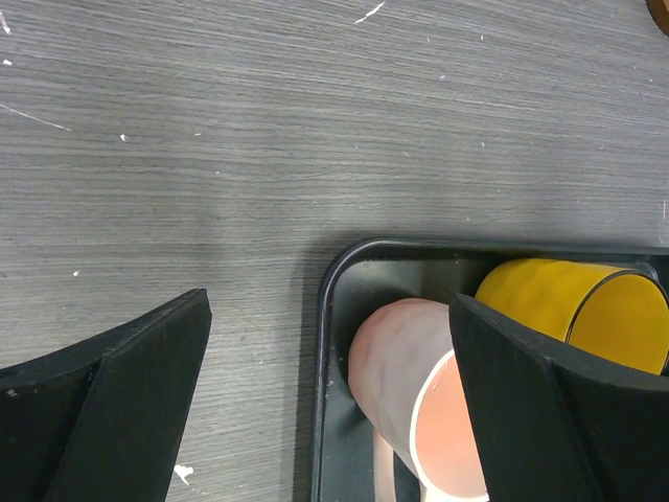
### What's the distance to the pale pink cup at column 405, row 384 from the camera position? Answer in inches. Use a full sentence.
The scene depth at the pale pink cup at column 405, row 384 is 7.4 in.

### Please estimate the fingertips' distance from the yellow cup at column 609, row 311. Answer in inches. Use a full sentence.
From the fingertips, the distance to the yellow cup at column 609, row 311 comes to 8.5 in.

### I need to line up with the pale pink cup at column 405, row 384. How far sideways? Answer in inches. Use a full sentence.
Relative to the jaws, the side-to-side position of the pale pink cup at column 405, row 384 is 1.4 in right.

